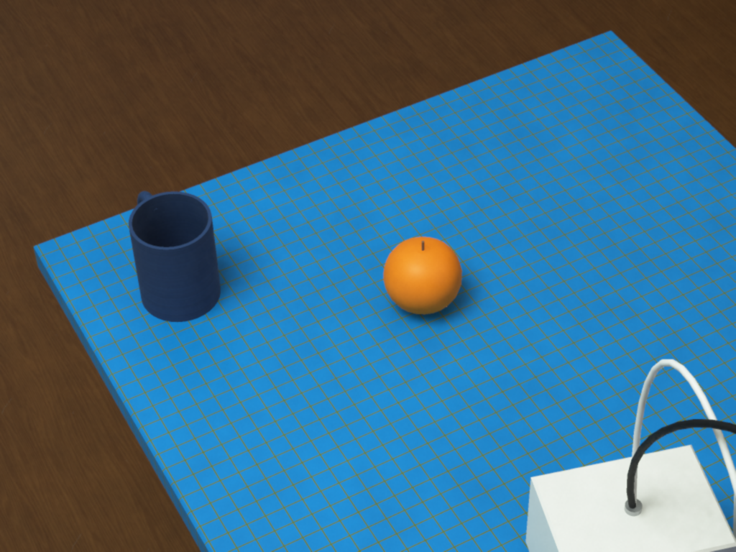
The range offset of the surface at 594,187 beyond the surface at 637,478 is 0.38 m.
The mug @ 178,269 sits 1.44 m from the camera.
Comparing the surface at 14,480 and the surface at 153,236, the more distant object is the surface at 14,480.
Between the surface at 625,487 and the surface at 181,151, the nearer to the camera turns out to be the surface at 625,487.
